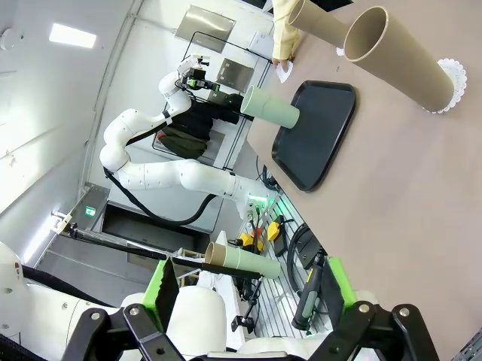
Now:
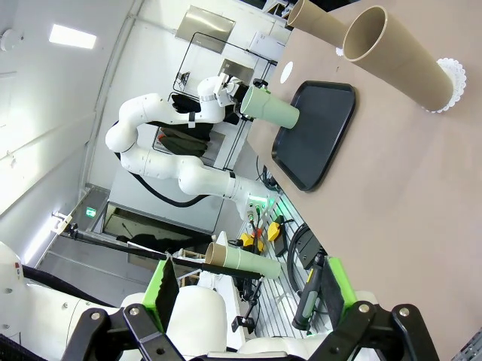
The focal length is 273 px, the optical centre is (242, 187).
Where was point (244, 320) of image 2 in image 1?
[244, 320]
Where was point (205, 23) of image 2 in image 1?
[205, 23]
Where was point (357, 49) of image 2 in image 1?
[358, 49]
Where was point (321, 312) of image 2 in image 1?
[320, 312]
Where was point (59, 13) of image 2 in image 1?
[59, 12]
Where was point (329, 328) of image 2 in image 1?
[329, 328]
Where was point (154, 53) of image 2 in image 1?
[153, 52]
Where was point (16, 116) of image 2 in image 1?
[15, 115]
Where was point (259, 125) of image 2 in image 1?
[259, 124]
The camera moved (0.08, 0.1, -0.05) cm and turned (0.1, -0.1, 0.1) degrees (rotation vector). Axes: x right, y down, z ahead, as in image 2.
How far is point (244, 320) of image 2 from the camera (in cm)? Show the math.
Match in image 1: (244, 320)
Lens distortion: too large to triangulate
Estimated depth ≈ 90.9 cm
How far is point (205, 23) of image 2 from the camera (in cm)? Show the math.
Match in image 1: (205, 23)
Lens distortion: too large to triangulate
Estimated depth ≈ 374.9 cm
